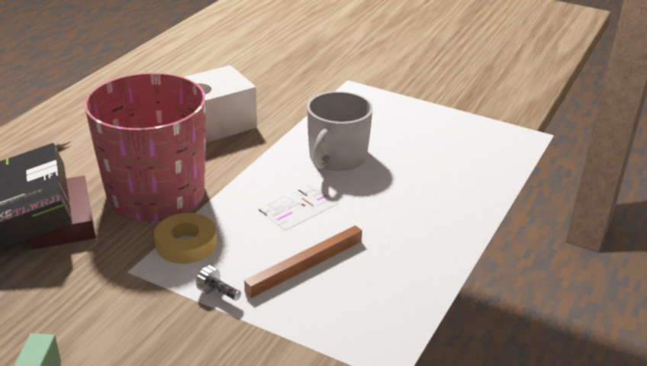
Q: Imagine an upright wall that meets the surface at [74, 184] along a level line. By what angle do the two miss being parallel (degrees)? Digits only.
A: 90
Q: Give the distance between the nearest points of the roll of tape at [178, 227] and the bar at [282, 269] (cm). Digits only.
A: 7
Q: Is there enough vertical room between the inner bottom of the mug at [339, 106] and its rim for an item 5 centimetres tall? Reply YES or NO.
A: YES
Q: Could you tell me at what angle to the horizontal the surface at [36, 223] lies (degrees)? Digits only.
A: 90
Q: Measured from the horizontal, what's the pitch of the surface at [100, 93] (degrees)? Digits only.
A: 88
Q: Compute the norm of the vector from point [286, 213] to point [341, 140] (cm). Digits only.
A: 12
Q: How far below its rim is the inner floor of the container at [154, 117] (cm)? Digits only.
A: 13
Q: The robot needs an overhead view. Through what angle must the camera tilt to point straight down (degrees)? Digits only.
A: 56
